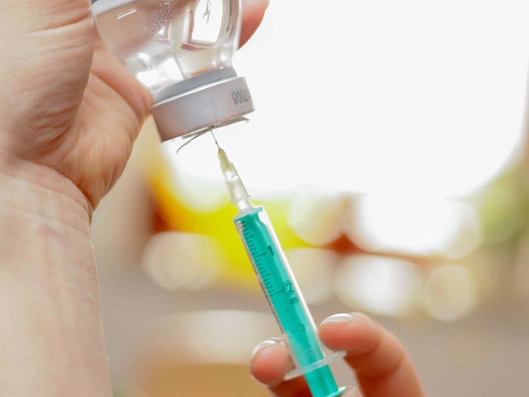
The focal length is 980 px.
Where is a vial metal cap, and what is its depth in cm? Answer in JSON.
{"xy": [202, 108], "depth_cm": 32.1}
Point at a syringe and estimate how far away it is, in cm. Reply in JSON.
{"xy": [280, 289], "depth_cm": 32.8}
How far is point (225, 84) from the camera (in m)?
0.322
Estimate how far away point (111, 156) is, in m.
0.351
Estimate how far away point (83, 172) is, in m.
0.340
